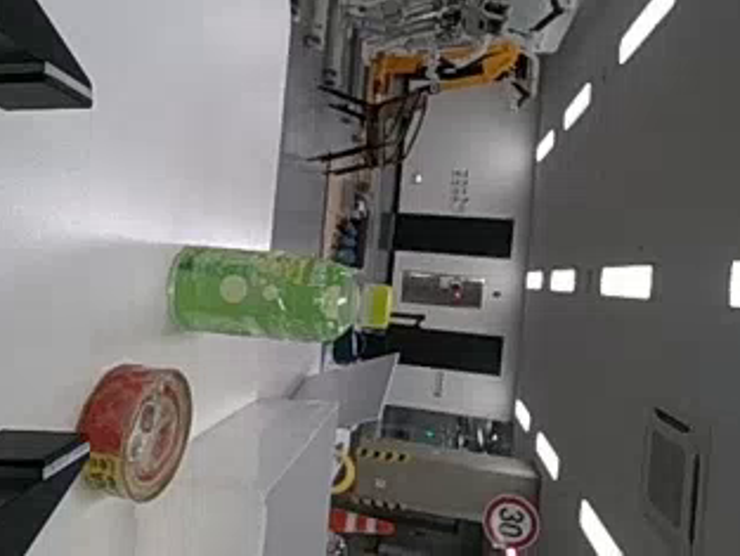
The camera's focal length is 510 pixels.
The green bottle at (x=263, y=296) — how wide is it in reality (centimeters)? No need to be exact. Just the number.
6
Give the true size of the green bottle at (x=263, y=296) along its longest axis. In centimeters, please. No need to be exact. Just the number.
13
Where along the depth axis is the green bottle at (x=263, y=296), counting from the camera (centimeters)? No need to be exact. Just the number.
34
